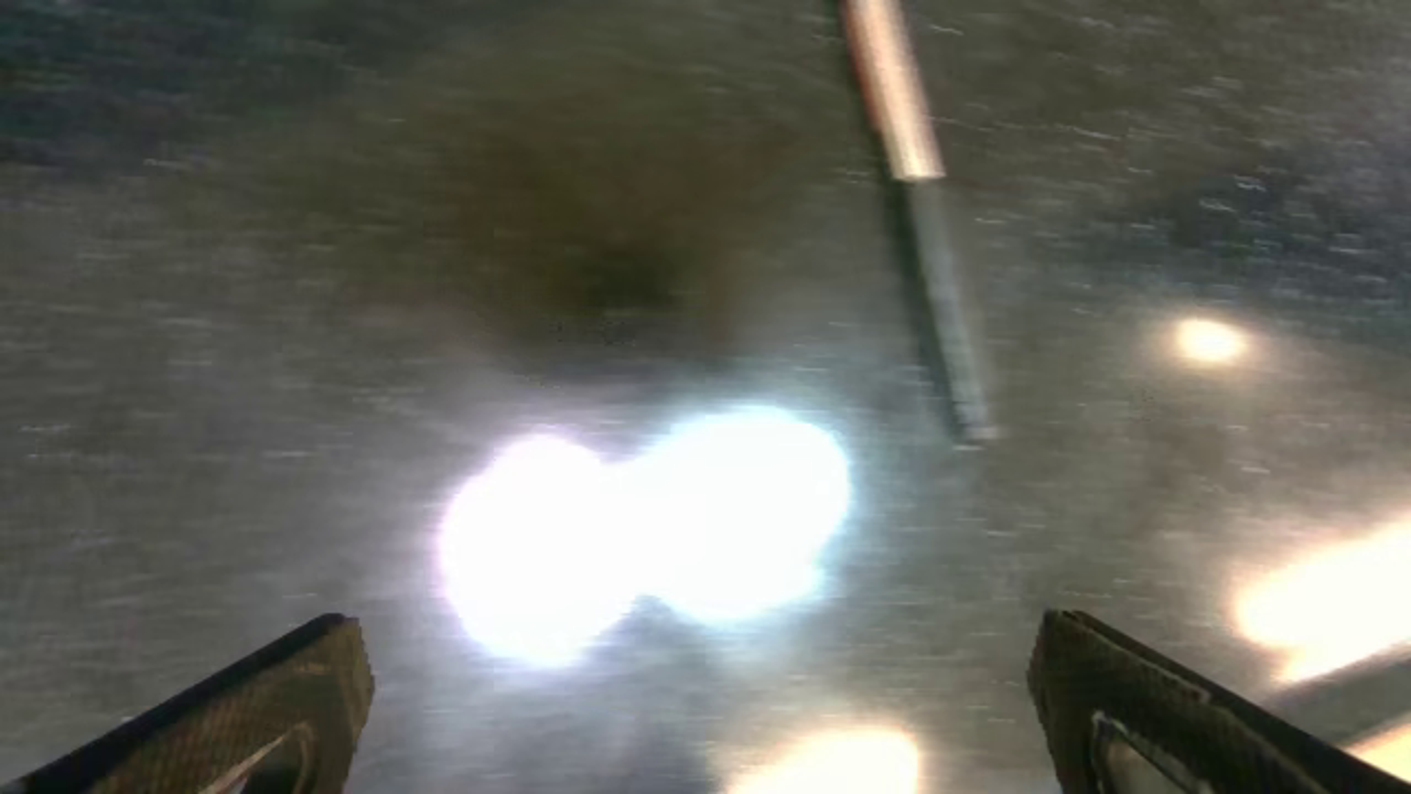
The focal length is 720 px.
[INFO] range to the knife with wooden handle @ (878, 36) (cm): 20.6
